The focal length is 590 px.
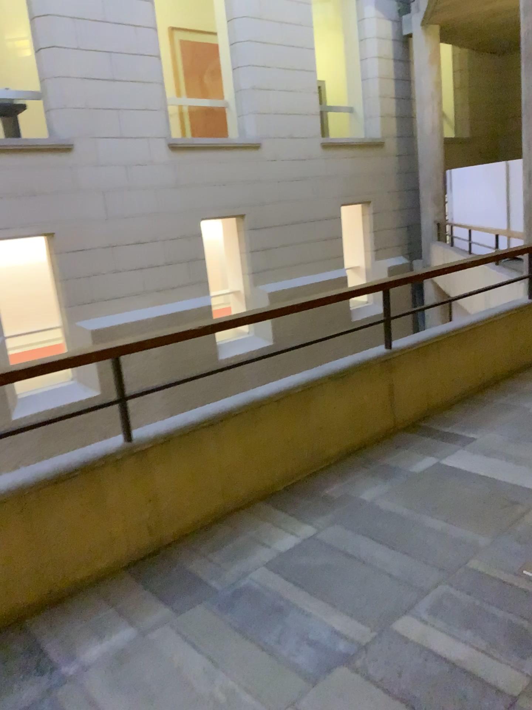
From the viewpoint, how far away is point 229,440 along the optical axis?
2893mm

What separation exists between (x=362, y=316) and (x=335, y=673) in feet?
7.51

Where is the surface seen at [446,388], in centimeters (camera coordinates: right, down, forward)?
(126, 28, 409)

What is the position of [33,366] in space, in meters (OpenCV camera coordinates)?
(-0.90, 0.07, 2.31)

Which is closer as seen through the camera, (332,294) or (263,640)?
(263,640)

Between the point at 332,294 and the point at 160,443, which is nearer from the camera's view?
the point at 160,443

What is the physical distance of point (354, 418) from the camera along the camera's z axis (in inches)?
138

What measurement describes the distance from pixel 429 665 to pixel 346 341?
2.19m

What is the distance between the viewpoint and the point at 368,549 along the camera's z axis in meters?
2.45

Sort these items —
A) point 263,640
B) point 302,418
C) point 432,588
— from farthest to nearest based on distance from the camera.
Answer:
point 302,418, point 432,588, point 263,640

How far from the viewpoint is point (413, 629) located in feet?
6.40

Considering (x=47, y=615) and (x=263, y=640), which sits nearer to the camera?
(x=263, y=640)

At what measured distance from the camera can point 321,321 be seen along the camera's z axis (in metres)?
3.47

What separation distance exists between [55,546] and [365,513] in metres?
1.35

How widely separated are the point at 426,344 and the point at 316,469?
1257 mm

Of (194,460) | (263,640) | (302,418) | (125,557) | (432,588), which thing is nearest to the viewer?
(263,640)

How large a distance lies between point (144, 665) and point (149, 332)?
1.33 metres

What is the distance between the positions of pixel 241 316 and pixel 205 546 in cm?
109

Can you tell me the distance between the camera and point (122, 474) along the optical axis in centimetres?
251

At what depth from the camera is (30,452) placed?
2.40 meters

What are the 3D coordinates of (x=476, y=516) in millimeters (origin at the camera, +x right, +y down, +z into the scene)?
(930, 740, 2594)

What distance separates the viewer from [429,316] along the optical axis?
4.51 metres

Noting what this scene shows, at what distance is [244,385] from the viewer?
319cm
